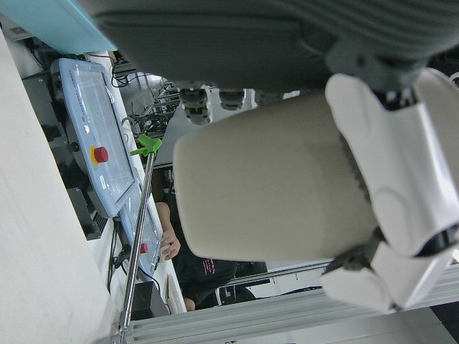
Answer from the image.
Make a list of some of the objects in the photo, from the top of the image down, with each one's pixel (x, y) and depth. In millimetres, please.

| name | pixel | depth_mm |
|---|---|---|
| light blue panel | [63, 25] | 533 |
| light blue panel | [87, 90] | 634 |
| light blue panel | [148, 261] | 993 |
| metal rod | [124, 322] | 578 |

